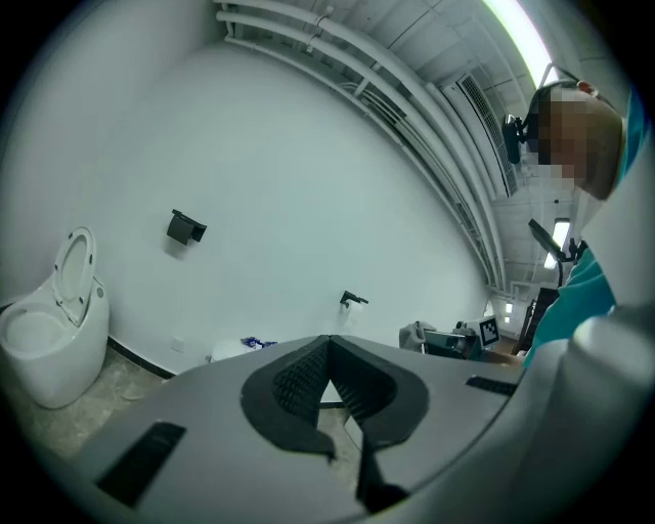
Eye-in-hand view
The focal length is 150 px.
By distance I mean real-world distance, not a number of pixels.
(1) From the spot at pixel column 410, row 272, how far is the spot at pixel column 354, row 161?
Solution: 110.6 centimetres.
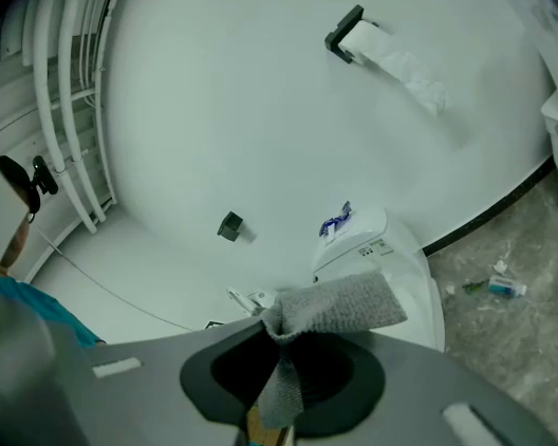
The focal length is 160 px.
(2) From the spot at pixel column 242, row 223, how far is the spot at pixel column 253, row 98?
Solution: 72.7 centimetres.
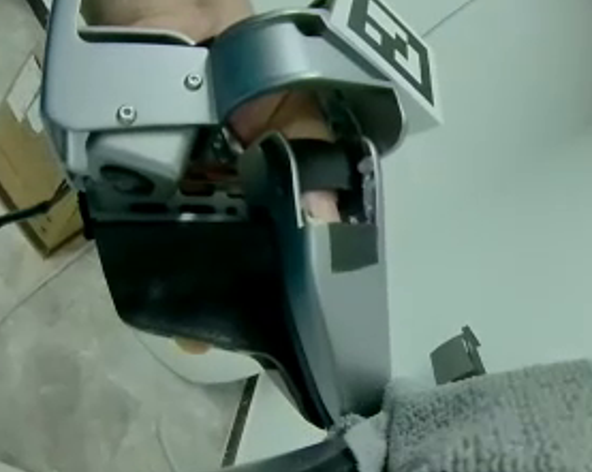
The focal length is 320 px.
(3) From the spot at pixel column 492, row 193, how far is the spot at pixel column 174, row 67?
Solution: 156.8 centimetres.
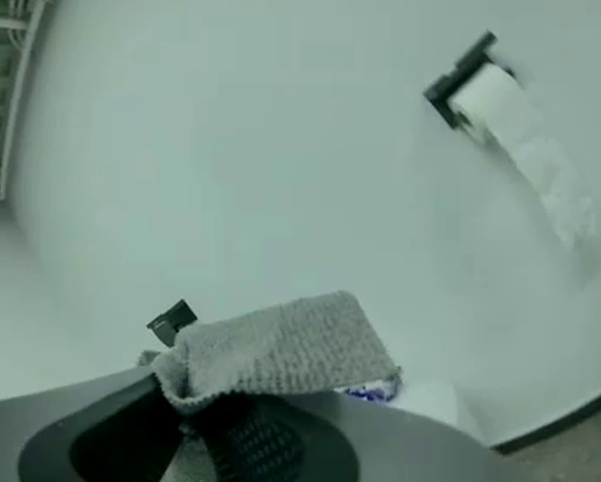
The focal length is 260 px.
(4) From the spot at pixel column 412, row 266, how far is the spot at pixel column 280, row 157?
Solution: 41.8 centimetres.
